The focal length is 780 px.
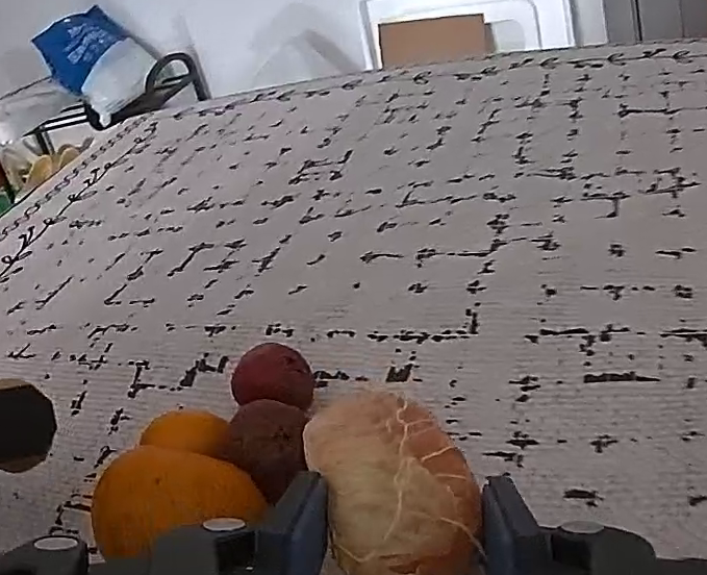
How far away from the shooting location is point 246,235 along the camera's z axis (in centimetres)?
33.6

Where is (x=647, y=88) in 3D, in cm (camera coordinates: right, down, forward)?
(14.6, -10.1, 36.1)

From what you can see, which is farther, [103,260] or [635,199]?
[103,260]

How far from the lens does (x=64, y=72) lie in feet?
5.889

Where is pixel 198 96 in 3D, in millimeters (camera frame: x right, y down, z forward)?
(-406, -495, 1956)

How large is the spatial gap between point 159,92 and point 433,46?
0.681m

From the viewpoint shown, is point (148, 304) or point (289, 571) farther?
point (148, 304)

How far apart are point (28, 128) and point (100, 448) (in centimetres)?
193.8

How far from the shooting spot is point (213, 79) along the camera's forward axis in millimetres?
1958

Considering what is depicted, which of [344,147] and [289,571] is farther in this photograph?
[344,147]

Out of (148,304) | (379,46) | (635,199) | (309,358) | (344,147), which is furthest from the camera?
(379,46)

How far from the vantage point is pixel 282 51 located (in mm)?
1676

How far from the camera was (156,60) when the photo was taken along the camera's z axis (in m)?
1.920

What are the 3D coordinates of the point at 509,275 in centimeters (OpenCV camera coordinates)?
(5.2, -0.4, 25.4)

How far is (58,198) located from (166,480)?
338mm

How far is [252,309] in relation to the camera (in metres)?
0.277

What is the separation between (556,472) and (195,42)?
1.906 meters

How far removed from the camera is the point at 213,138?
47.1 cm

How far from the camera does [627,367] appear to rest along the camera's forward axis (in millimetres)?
208

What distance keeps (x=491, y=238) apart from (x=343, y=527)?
0.546 feet

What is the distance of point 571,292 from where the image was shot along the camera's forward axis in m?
0.241

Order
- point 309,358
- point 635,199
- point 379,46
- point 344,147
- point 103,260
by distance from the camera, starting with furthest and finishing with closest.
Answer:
point 379,46 > point 344,147 > point 103,260 > point 635,199 > point 309,358

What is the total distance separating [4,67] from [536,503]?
233.5 centimetres
